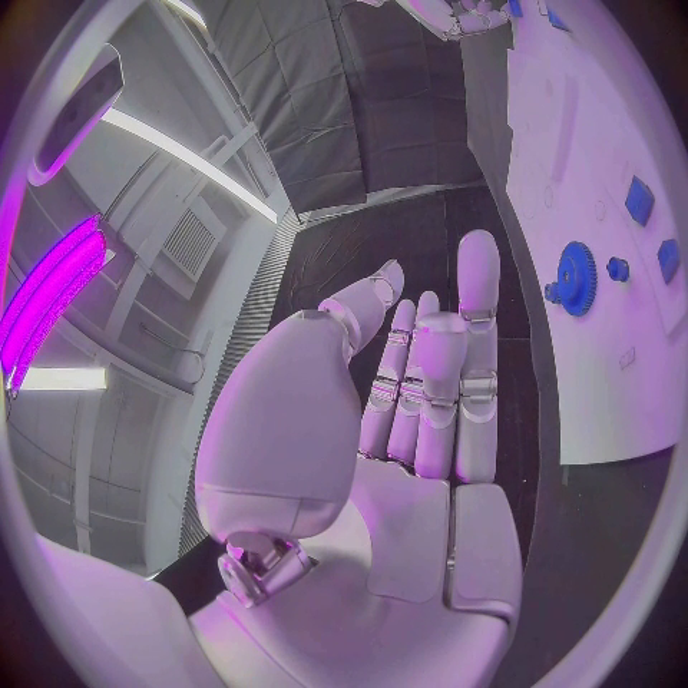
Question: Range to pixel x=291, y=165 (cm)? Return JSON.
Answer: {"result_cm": 101.9}

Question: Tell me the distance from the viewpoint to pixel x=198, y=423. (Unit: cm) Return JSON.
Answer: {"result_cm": 131.8}

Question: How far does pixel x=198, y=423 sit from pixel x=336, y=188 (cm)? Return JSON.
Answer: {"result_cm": 179.8}

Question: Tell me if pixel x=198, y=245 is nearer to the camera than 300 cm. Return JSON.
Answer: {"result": true}

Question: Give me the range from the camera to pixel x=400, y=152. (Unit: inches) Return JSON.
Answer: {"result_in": 31.8}

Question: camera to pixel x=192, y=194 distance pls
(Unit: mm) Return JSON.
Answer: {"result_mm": 1206}

